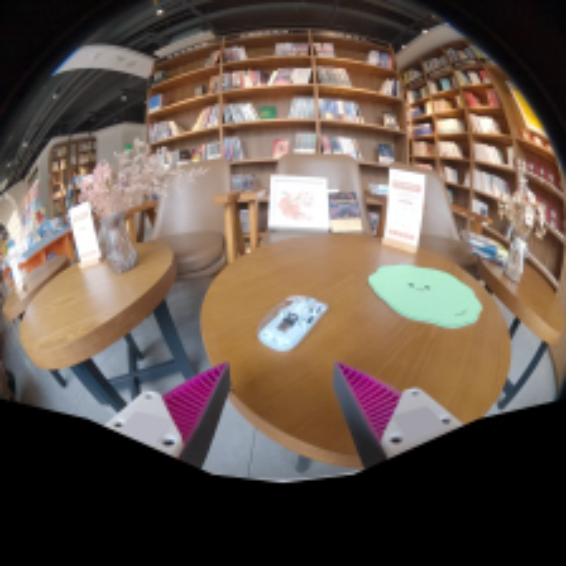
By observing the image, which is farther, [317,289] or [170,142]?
[170,142]

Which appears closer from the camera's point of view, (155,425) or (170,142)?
(155,425)

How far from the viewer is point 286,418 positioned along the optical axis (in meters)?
0.178

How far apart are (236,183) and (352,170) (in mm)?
1195

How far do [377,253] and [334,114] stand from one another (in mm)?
1769

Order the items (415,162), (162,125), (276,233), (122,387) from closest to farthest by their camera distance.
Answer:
1. (122,387)
2. (276,233)
3. (162,125)
4. (415,162)

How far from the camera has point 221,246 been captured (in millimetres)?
931

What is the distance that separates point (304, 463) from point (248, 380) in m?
0.429

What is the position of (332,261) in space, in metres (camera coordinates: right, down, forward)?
(0.109, -0.046, 0.481)

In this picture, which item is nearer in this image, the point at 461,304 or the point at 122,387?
the point at 461,304

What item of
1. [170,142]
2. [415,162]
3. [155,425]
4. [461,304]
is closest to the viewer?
[155,425]

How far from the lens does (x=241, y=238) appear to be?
50.40 inches

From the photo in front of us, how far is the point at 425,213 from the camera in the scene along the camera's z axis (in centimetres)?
106.3

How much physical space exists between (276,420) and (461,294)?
41.5 cm

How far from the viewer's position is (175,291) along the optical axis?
145.8 cm

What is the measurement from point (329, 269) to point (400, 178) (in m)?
0.333

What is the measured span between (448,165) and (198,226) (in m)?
3.452

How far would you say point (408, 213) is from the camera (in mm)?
510

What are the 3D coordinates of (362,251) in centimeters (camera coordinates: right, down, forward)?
(20.1, -7.8, 53.4)

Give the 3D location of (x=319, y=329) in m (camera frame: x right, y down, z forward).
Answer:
(0.049, 0.064, 0.290)

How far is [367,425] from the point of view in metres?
0.079

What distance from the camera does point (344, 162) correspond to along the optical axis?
1.057 metres

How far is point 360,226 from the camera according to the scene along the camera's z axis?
1.018m
